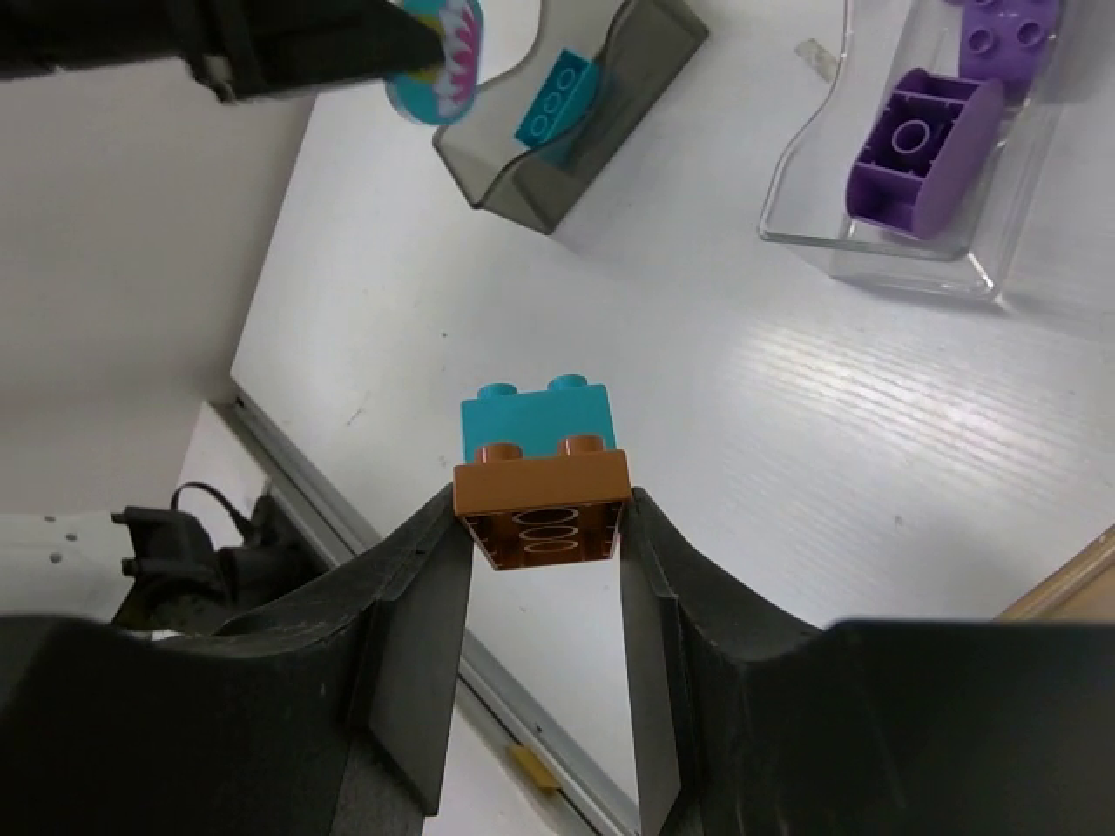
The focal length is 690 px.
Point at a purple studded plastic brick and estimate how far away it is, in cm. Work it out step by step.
Position in the image: (934, 134)
Edges: (886, 226), (963, 80)
Apparent size = √((963 - 886)² + (226 - 80)²) = 165 px
Physical size ≈ 6.1 cm
Distance from the camera = focal length · physical size / apparent size = 690 · 6.1 / 165 = 25.5 cm
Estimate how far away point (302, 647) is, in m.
0.06
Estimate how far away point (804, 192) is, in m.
0.33
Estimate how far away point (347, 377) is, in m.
0.59
